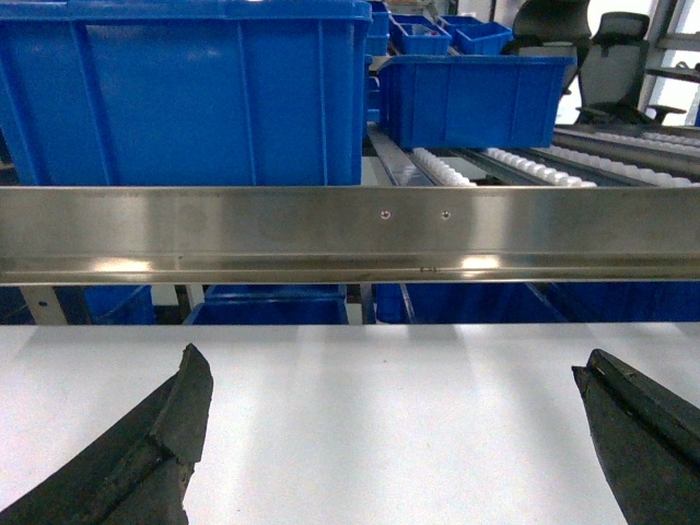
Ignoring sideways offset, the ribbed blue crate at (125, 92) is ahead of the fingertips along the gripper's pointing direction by 33.5cm.
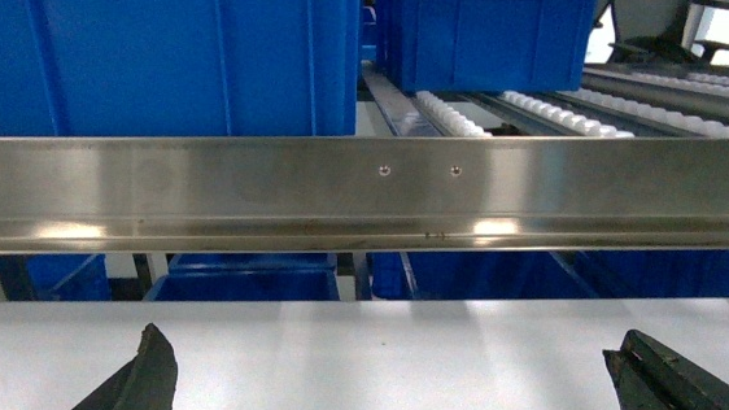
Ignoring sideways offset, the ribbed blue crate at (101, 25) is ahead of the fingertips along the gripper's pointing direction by 33.6cm.
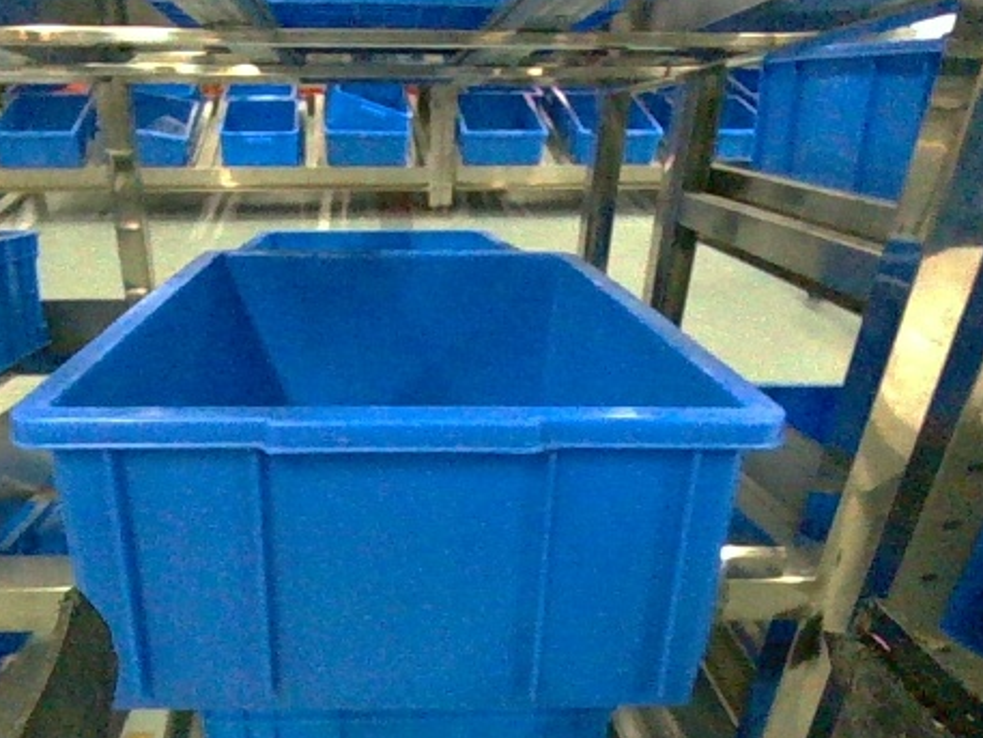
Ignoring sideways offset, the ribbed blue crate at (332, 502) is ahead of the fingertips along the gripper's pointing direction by 26.0cm.
